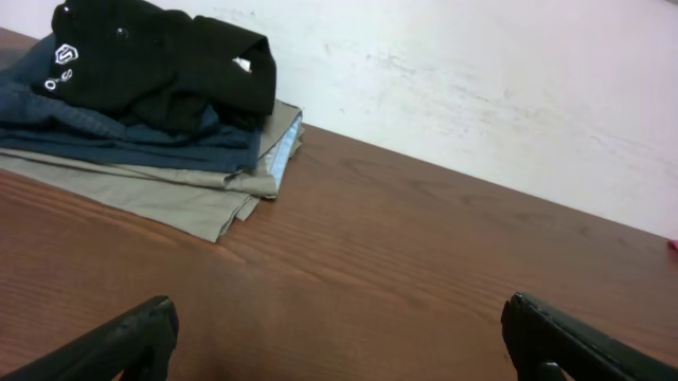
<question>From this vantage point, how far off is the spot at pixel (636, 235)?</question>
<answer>Depth: 67.6 centimeters.</answer>
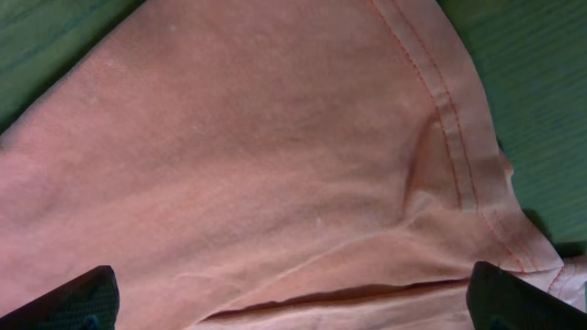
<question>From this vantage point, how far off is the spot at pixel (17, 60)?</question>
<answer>Depth: 13.5 centimeters.</answer>
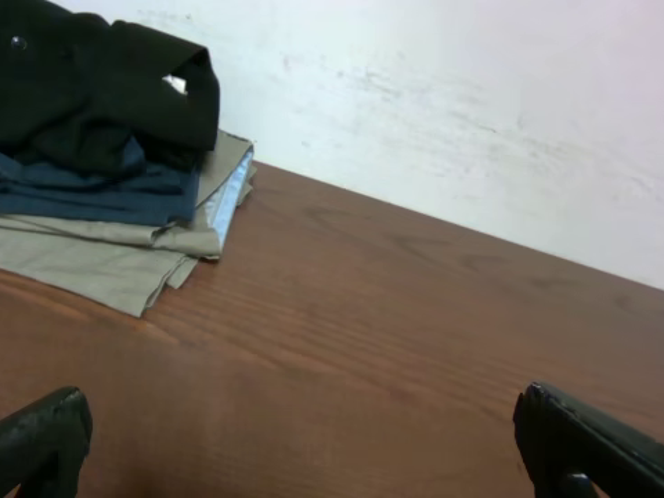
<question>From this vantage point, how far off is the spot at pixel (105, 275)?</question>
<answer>Depth: 32.0 centimeters.</answer>
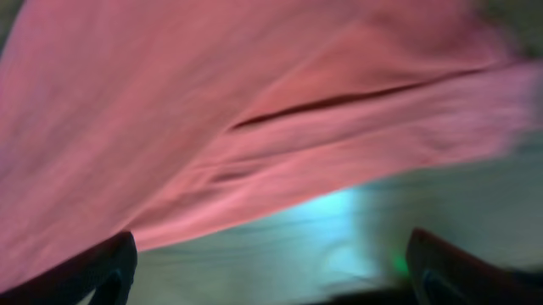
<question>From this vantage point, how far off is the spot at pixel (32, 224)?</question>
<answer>Depth: 29.9 centimeters.</answer>
